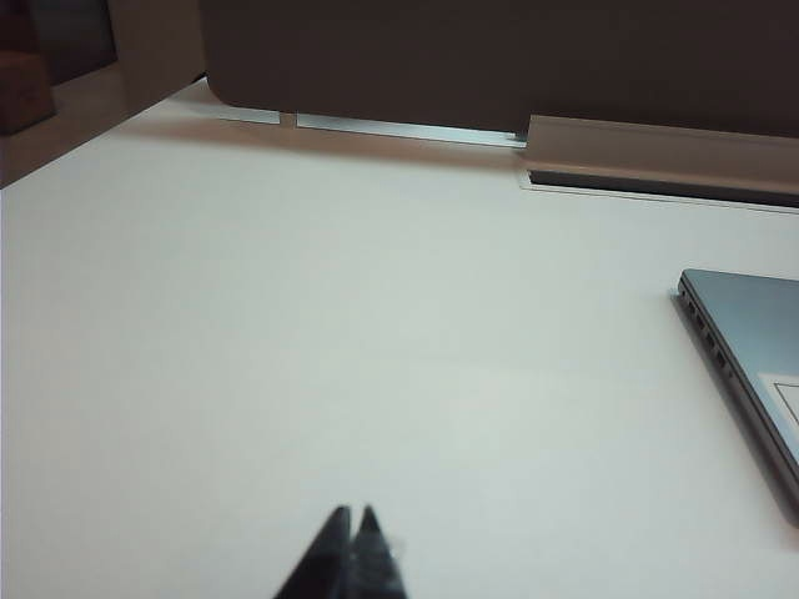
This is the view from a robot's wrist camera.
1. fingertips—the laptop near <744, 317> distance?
about 0.383 meters
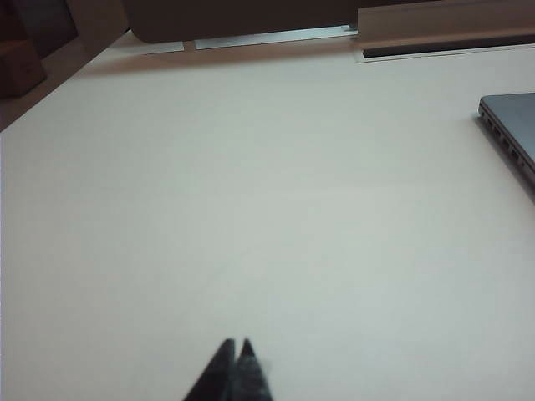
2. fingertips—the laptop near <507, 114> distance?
about 0.387 meters
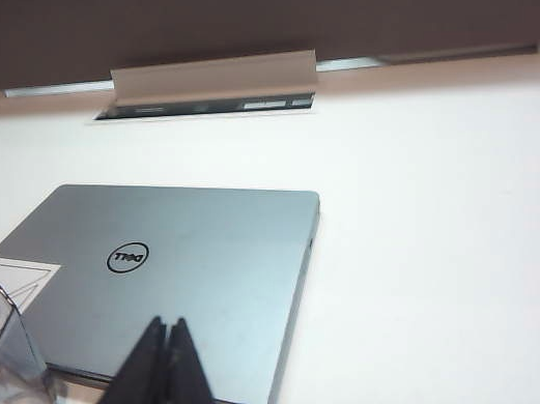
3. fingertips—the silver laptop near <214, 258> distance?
about 0.325 meters
